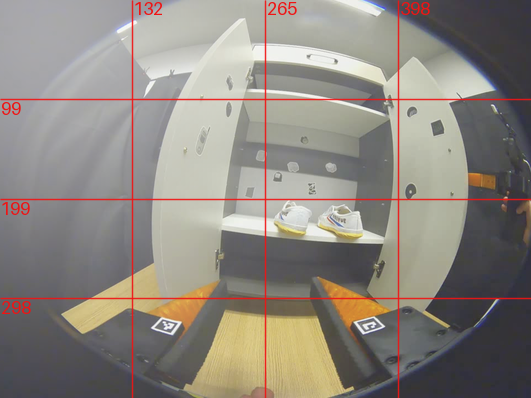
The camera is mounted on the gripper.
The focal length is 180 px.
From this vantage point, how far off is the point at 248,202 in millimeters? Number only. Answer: 719
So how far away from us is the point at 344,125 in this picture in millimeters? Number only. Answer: 592
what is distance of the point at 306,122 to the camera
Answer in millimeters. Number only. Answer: 642
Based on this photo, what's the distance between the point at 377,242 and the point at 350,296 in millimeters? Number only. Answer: 446
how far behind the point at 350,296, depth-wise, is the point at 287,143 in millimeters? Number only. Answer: 598
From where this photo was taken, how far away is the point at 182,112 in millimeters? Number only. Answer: 183
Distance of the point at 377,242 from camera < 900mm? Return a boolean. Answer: True
